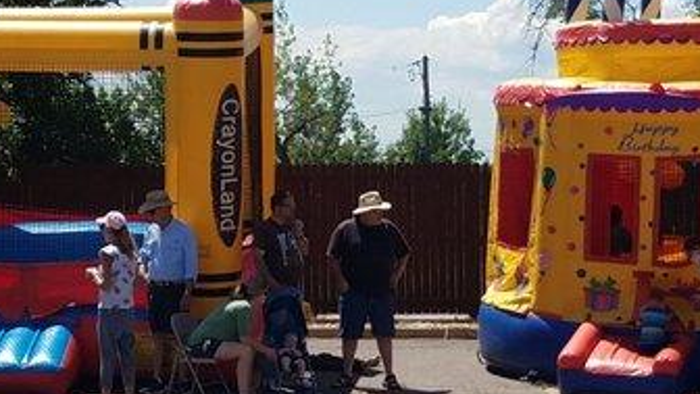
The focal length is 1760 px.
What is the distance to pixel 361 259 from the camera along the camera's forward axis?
14.4 meters

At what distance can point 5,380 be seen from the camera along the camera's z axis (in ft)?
44.7

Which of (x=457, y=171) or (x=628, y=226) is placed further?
(x=457, y=171)

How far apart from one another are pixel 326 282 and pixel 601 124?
6087mm

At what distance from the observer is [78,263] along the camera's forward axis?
1428 centimetres

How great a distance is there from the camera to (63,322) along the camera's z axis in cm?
1421

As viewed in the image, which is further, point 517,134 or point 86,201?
point 86,201

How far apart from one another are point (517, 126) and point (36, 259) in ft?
14.1

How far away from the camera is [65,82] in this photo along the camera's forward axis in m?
21.7

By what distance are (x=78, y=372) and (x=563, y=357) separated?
388 cm

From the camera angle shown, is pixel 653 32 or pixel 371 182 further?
pixel 371 182

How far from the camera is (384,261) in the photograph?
1440 cm

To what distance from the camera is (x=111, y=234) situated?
12.8 m

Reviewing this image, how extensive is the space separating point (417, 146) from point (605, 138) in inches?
1749

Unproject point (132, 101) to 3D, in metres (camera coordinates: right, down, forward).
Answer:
(-2.81, -1.24, 22.67)

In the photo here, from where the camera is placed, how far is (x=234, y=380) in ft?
45.7

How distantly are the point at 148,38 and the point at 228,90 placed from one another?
789 millimetres

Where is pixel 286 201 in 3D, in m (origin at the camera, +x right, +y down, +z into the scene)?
(-0.51, 0.03, 14.21)

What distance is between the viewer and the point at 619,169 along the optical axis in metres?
14.5

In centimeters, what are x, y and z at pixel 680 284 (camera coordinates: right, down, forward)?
(270, 72, 1445)

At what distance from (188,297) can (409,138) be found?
1933 inches
